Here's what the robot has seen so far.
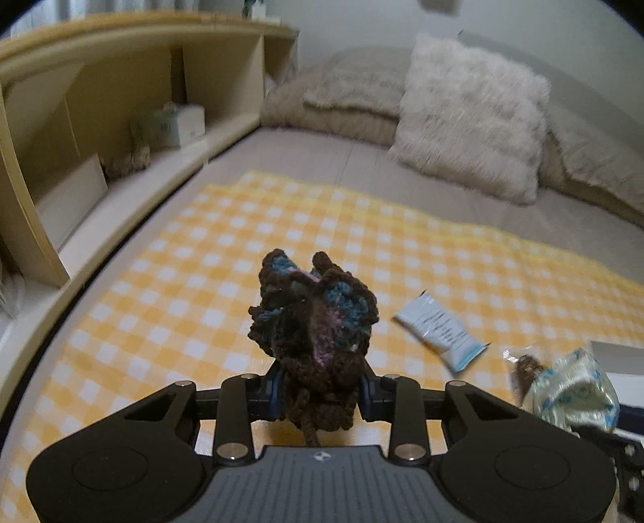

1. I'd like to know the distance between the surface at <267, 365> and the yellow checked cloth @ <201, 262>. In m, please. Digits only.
0.156
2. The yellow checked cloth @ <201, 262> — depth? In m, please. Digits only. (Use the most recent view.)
0.326
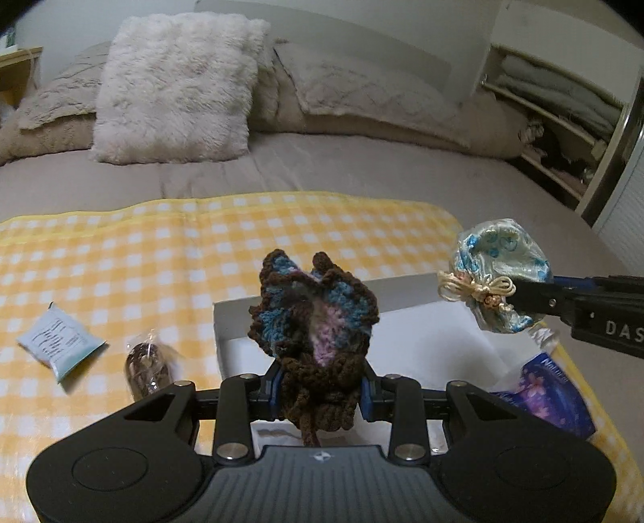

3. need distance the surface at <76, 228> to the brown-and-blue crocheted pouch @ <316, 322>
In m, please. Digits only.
0.420
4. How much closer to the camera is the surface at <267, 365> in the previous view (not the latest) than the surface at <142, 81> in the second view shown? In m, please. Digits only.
0.150
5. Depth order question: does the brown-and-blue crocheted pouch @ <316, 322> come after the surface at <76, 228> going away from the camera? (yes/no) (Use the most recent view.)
no
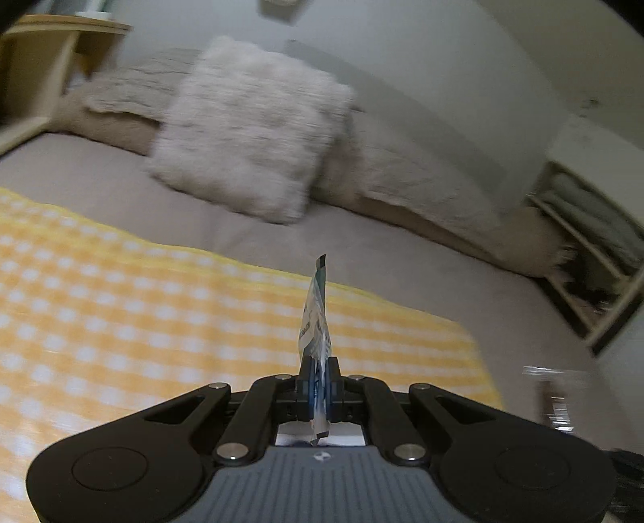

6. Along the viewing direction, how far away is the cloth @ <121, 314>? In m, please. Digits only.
0.286
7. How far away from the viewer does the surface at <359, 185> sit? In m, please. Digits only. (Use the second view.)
0.572
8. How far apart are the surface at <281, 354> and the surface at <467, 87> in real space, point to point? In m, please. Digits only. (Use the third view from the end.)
0.678
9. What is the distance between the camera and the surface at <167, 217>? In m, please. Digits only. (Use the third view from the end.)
0.386
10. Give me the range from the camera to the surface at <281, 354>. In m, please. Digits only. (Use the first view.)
0.117
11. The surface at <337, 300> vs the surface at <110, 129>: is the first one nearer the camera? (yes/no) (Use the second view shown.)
yes
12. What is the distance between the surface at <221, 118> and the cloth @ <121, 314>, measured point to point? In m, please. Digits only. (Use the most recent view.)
0.415
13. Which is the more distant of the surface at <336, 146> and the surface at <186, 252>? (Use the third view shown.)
surface at <336, 146>
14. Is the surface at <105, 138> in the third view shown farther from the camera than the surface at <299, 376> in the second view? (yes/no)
yes
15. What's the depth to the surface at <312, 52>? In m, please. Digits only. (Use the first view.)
0.834
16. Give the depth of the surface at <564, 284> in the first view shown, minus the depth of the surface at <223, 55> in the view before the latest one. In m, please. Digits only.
-0.069
